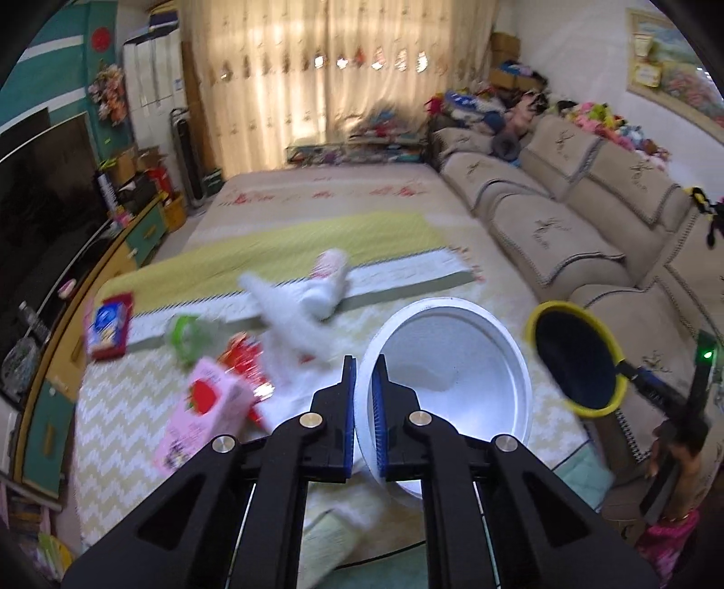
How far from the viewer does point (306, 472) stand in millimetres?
61

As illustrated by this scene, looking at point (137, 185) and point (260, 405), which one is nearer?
point (260, 405)

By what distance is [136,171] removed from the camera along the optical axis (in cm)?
140.0

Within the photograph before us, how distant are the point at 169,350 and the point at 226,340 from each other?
8.6 centimetres

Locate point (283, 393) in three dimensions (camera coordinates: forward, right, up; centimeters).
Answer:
(22.0, -6.4, -8.0)

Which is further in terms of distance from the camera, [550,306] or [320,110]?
[320,110]

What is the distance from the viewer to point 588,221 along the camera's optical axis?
3.767 feet

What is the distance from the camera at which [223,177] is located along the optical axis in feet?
7.890

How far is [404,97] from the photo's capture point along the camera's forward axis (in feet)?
7.139

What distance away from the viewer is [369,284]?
1.243 feet

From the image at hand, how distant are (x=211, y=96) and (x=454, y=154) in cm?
226.6

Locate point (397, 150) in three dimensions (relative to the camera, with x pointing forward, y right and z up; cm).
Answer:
(227.9, 35.4, 135.8)

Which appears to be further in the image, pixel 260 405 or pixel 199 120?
pixel 199 120

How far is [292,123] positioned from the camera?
7.477 feet

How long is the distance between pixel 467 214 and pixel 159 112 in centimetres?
254.1

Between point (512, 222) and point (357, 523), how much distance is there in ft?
4.525

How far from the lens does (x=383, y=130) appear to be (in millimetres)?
2291
